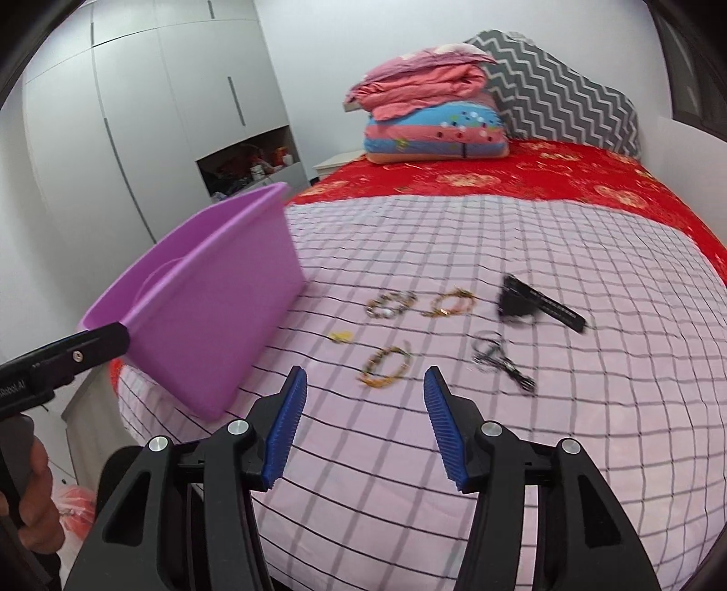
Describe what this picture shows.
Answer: A black gripper is held over a bed where several bracelet-like items and a purple tub are laid out, with folded bedding behind them and pale cabinets to the left.
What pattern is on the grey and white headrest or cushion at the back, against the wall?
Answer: It has a zigzag chevron pattern.
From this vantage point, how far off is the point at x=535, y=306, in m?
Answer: 0.317 m.
